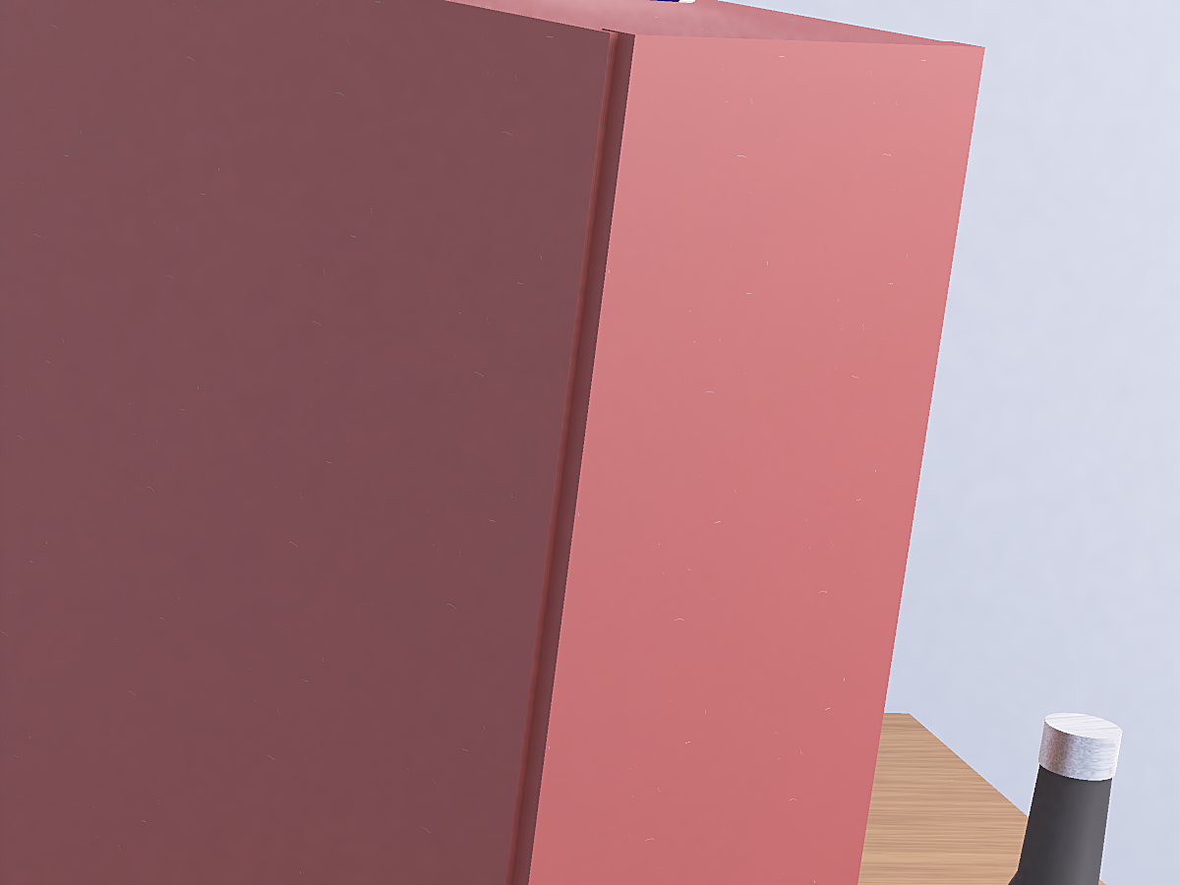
When the spot at (949, 146) and the spot at (988, 445) are compared by distance to the camera, the closer is the spot at (949, 146).
Looking through the camera, the spot at (25, 18) is about 101.2 centimeters away.
The camera depth at the spot at (855, 709) is 99.4 centimeters.
The distance from the spot at (410, 472) to the spot at (949, 146) is 21.3 centimeters.
The range from the camera to the spot at (533, 326) is 85.9 centimeters.
